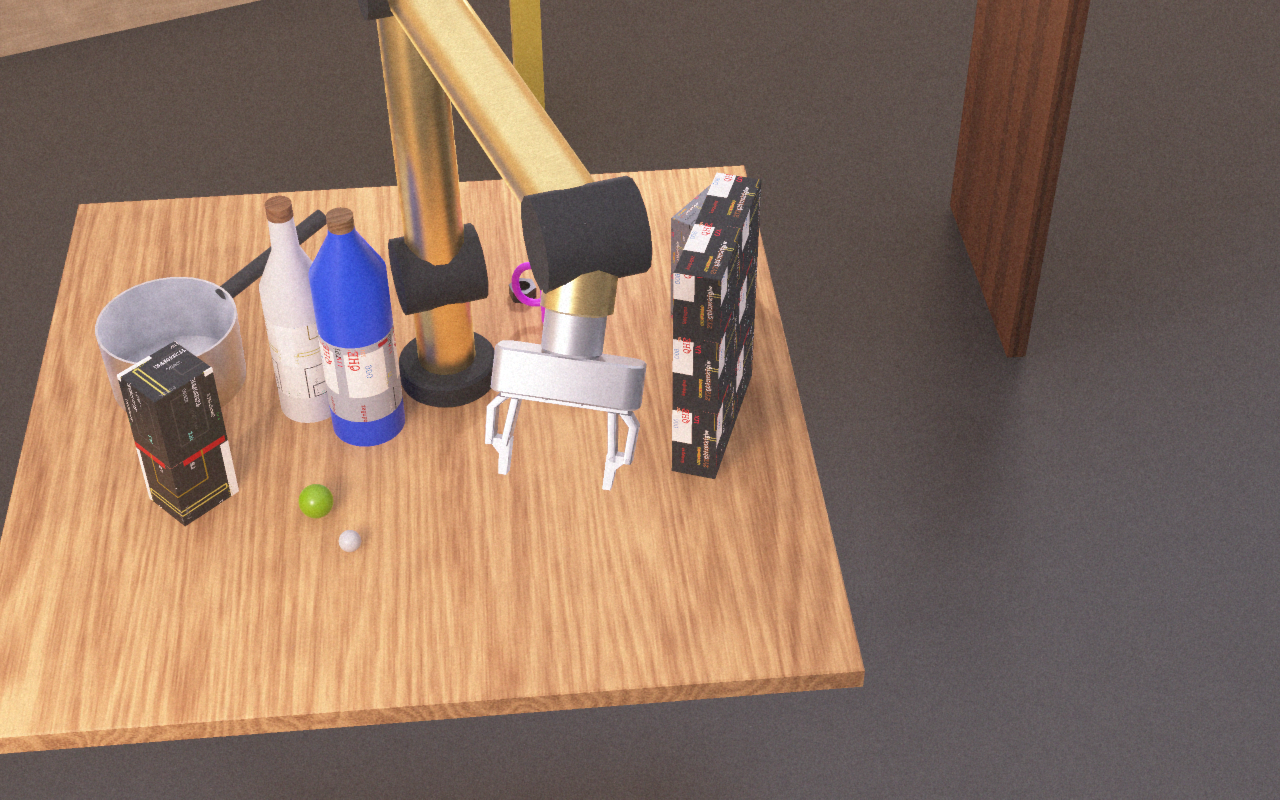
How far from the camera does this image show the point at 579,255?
64.26 inches

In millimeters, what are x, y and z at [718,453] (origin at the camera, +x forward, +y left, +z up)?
(2113, -92, -63)

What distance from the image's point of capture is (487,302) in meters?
2.372

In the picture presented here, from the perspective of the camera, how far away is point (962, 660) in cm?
285.4

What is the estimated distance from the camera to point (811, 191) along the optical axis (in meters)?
3.797

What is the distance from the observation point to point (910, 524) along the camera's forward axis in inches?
121.09

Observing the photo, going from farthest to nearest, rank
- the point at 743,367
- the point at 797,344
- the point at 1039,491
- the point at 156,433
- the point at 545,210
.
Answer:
the point at 797,344
the point at 1039,491
the point at 743,367
the point at 156,433
the point at 545,210

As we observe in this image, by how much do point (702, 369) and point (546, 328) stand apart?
373mm

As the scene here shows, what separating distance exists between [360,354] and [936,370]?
5.137 feet

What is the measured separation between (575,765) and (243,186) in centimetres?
167.2

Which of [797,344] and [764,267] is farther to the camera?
[797,344]

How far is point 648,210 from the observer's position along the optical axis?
252.2 cm

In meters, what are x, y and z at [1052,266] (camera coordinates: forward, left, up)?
(3.603, -0.824, 0.267)

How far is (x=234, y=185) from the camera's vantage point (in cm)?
382.4

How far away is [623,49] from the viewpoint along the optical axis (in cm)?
422.3

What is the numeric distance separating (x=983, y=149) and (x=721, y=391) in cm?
158.6

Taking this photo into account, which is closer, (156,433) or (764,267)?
(156,433)

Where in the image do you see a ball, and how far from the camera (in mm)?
(349,541), 2024 mm
